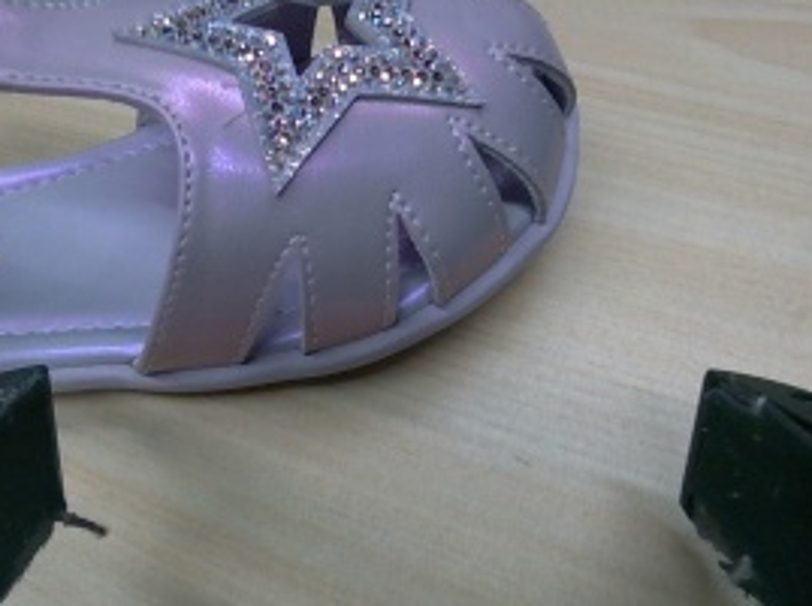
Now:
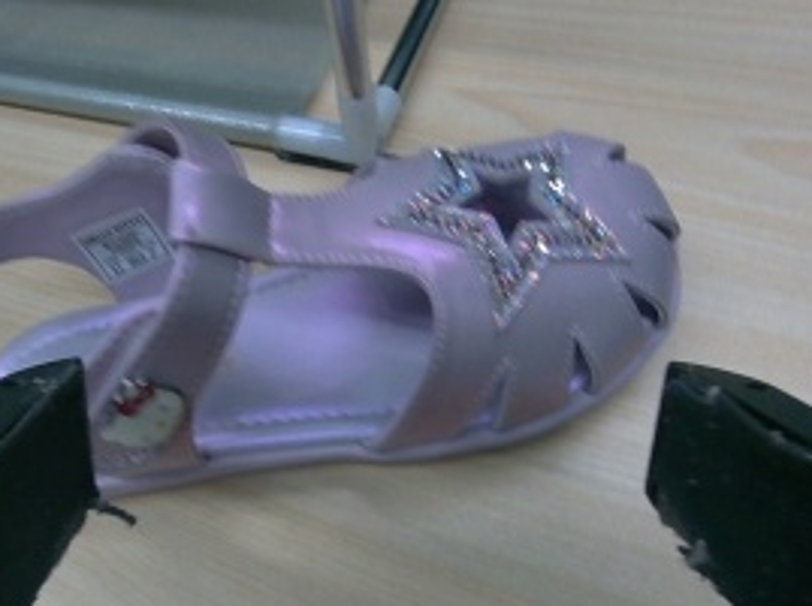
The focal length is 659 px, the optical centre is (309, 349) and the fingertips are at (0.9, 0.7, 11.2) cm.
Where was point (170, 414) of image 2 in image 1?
out of view
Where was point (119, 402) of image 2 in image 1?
out of view
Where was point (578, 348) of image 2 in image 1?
[403, 230]
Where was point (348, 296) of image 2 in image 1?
[151, 184]
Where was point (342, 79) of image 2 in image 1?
out of view
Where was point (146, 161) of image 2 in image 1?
out of view
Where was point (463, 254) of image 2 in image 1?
[231, 84]
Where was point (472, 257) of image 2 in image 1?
[244, 88]
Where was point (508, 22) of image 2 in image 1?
out of view
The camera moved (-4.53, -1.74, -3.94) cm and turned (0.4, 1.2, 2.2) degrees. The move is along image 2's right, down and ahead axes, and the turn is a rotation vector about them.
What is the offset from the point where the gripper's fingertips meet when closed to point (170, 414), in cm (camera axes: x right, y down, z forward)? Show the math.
Match in image 1: out of view, so can't triangulate
Depth by eye ~ 12.6 cm
Right of the camera = (x - centre x) * depth / focal length = (170 - 309) * 12.6 / 659 = -2.7 cm
Down from the camera = (y - centre y) * depth / focal length = (414 - 349) * 12.6 / 659 = 1.2 cm
From the fingertips = (right, down, depth) - fingertips = (-2.7, 1.2, 12.6) - (0.9, 0.7, 11.2) = (-3.6, 0.5, 1.4) cm
Is that point where the fingertips would close? maybe
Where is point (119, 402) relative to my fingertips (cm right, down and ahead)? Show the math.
Match in image 1: out of view, so can't triangulate
Depth by eye ~ 12.0 cm
Right of the camera = (x - centre x) * depth / focal length = (119 - 309) * 12.0 / 659 = -3.5 cm
Down from the camera = (y - centre y) * depth / focal length = (402 - 349) * 12.0 / 659 = 1.0 cm
From the fingertips = (right, down, depth) - fingertips = (-3.5, 1.0, 12.0) - (0.9, 0.7, 11.2) = (-4.4, 0.3, 0.8) cm
Is that point where the fingertips would close? maybe
